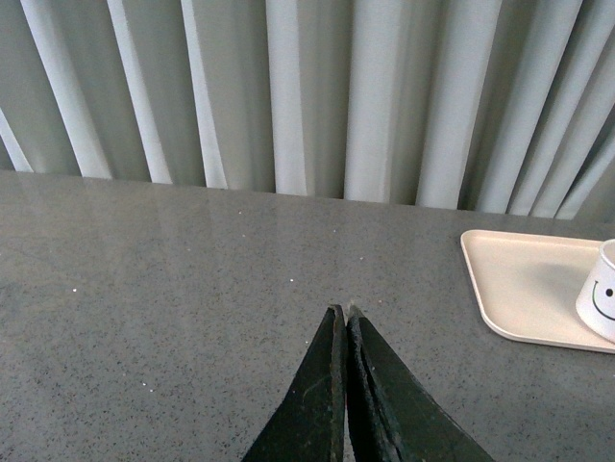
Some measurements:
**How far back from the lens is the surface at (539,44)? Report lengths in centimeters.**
~50.0 centimeters

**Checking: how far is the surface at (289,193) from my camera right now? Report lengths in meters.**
~0.721 meters

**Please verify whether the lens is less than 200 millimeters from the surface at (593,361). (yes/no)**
no

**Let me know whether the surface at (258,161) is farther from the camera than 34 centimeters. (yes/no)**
yes

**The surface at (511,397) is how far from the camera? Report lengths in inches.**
~13.8 inches

